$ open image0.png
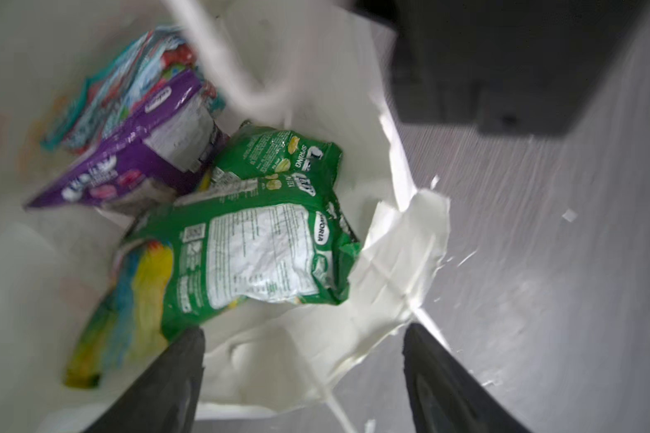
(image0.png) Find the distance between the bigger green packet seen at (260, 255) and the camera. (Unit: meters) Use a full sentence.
The bigger green packet seen at (260, 255) lies at roughly 0.146 m from the camera.
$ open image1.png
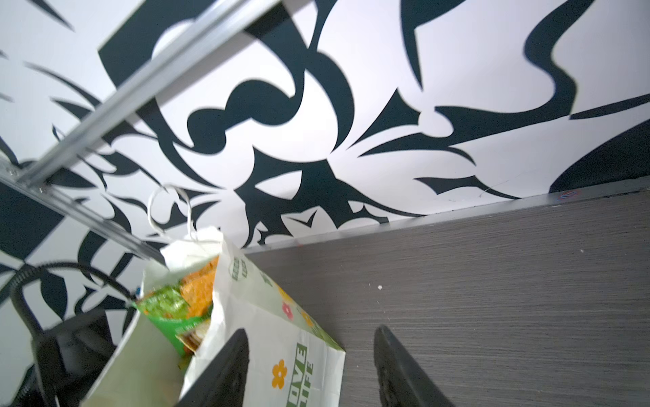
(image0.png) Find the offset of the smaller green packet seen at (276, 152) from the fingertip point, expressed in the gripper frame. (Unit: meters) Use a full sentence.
Your fingertips get to the smaller green packet seen at (276, 152) if you move the hand 0.016 m left, 0.012 m up and 0.138 m forward.
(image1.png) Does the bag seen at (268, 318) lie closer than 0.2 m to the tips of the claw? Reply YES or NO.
YES
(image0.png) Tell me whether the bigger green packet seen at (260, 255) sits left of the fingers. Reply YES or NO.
YES
